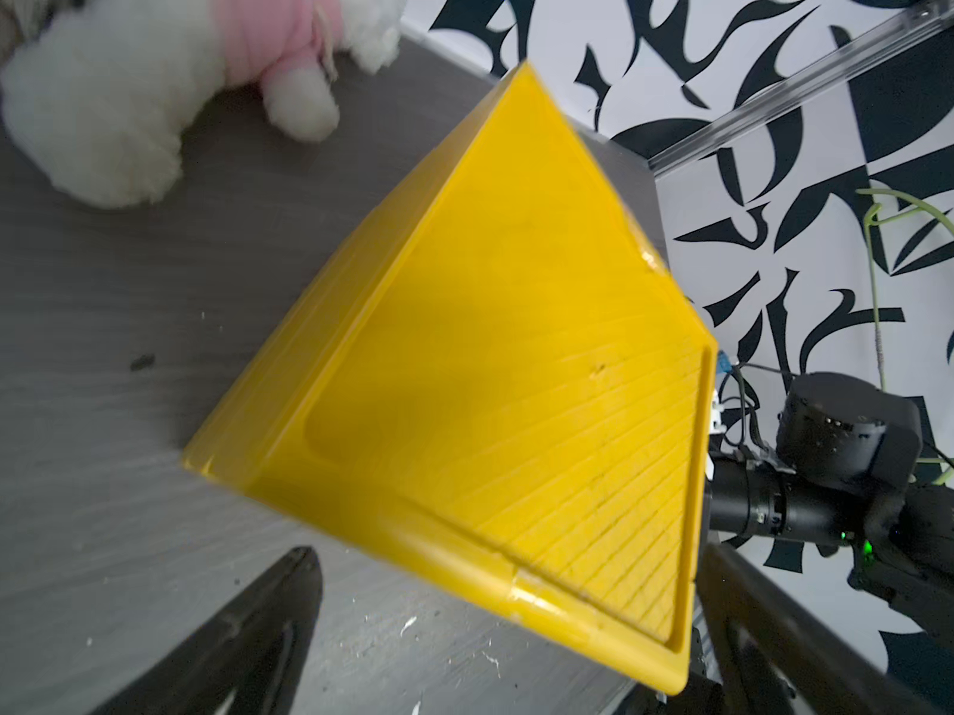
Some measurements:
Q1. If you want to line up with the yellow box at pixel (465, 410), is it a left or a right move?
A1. Left.

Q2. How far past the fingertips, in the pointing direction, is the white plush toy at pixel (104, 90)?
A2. 168 millimeters.

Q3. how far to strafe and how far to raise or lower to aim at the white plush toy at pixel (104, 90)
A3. 198 millimeters left and 104 millimeters up.

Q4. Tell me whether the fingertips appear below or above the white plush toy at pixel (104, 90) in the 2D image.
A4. Below.

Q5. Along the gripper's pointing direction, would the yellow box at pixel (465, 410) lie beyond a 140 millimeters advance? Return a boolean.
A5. False

